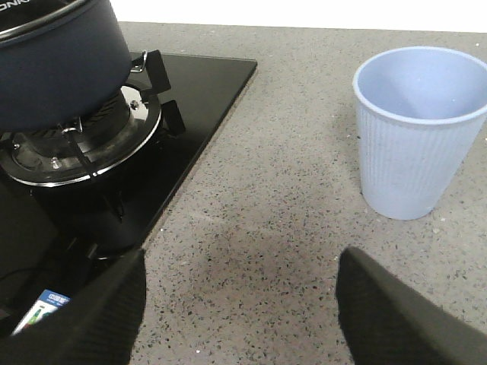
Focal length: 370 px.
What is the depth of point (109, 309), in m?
0.084
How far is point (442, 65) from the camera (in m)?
0.252
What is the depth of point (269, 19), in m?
0.549
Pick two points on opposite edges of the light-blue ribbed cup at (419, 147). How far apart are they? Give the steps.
Actual size: about 12.4 cm
Endpoints: (419, 46), (419, 217)
Size in the image = 217 - 46 = 171 px
